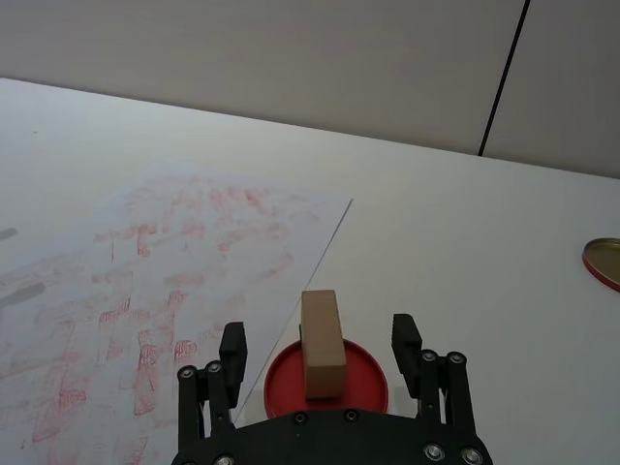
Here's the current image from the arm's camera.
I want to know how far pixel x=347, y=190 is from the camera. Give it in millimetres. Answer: 375 mm
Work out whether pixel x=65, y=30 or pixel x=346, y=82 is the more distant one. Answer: pixel x=65, y=30
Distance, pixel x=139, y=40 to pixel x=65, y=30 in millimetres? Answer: 124 mm
